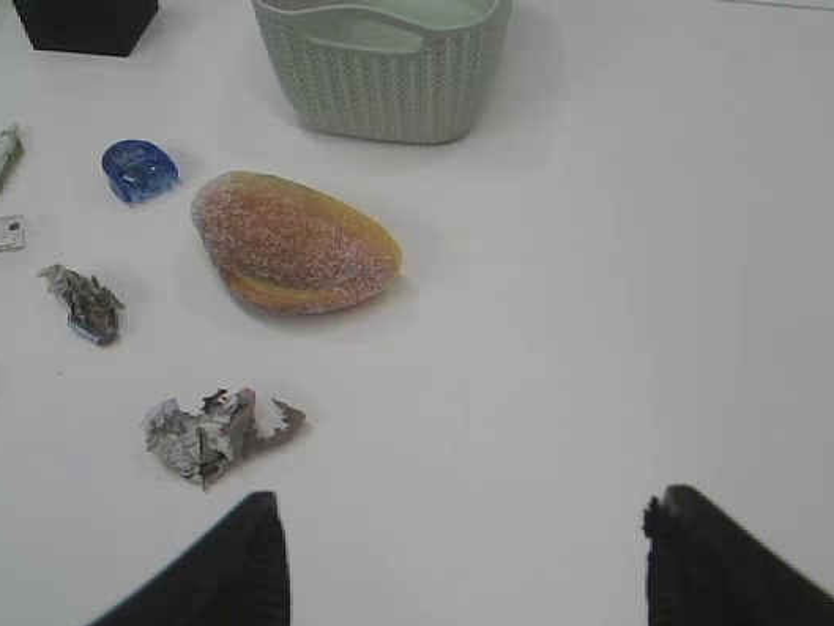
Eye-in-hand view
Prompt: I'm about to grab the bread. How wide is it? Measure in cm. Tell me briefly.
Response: The physical width of the bread comes out to 6.6 centimeters.

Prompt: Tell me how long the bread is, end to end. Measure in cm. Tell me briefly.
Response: The longest side of the bread is approximately 10.7 centimeters.

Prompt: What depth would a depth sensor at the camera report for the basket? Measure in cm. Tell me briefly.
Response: The depth of the basket is 44.9 centimeters.

